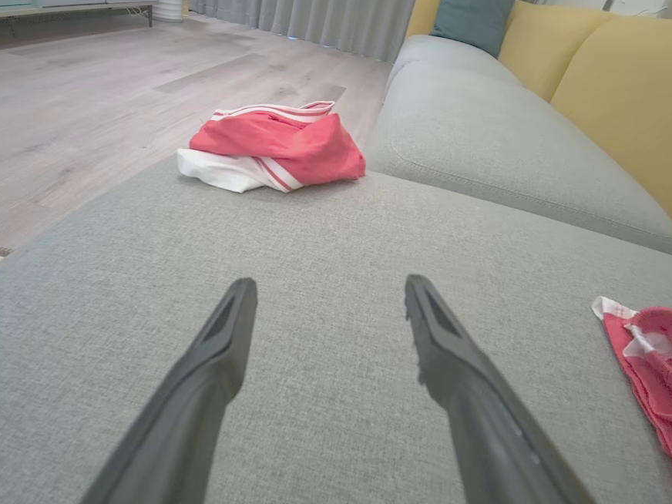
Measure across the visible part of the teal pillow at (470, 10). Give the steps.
Actual size ≈ 42.6 cm
Edges: (441, 1), (505, 21)
Size in pixels = √((505 − 441)² + (21 − 1)²) = 67 px
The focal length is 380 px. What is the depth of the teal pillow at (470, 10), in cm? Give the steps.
Distance from the camera = focal length × actual size ÷ size in pixels = 380 × 42.6 ÷ 67 = 241.6 cm
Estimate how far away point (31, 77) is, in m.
1.44
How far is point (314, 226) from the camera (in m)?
0.33
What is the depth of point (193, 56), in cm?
216.9
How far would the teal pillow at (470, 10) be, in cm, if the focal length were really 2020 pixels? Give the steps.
Distance from the camera = focal length × actual size ÷ size in pixels = 2020 × 42.6 ÷ 67 = 1284.4 cm
